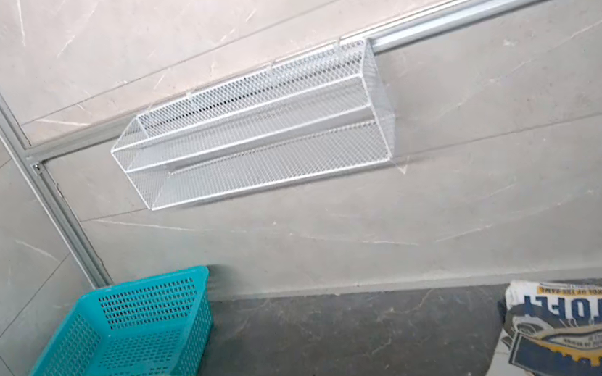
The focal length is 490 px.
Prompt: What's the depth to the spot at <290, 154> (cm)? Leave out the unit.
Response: 78.0

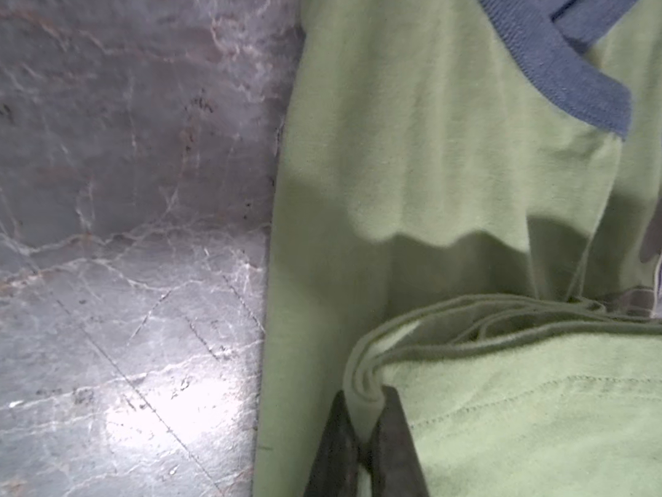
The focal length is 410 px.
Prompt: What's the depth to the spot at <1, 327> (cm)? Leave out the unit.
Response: 12.2

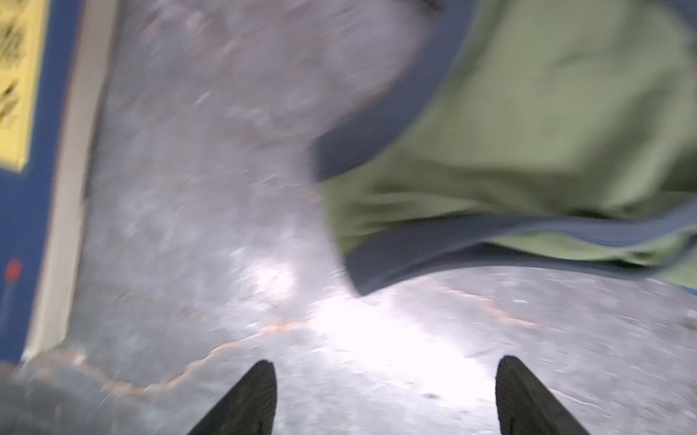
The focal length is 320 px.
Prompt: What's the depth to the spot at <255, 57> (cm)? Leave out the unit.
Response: 15.0

